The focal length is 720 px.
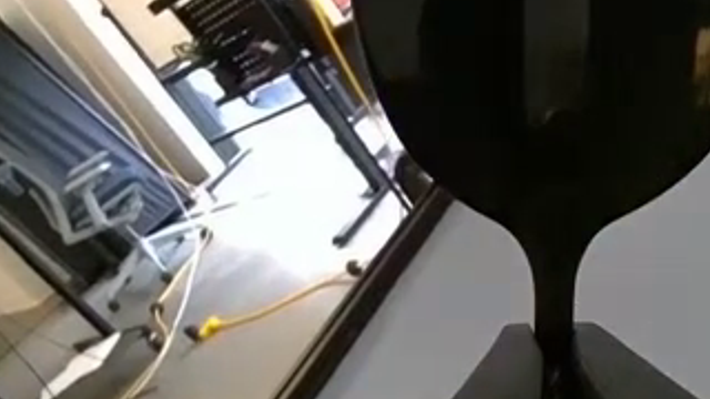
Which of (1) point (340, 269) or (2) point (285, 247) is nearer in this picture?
(1) point (340, 269)

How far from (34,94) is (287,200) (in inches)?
57.45

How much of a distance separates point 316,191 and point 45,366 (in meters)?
1.537

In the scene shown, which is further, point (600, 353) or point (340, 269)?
point (340, 269)

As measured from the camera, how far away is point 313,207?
3.780 m

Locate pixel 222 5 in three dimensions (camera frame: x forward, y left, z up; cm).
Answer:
(253.1, 42.4, 64.5)

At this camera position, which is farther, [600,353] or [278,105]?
[278,105]

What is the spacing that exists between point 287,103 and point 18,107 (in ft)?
4.502

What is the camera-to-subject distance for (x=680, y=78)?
0.262ft

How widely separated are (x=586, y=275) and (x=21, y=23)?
474.4 centimetres

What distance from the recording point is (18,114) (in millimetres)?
4104

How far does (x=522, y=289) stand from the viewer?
440 mm

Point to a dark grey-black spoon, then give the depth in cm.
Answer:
[564, 23], 8.0 cm

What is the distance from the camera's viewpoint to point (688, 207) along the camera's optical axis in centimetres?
40.2

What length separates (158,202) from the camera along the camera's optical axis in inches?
177.37

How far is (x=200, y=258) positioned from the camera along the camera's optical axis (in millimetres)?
4253

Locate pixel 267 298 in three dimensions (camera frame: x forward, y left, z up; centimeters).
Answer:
(314.5, 35.7, -42.1)

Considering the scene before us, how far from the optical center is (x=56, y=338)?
12.675ft
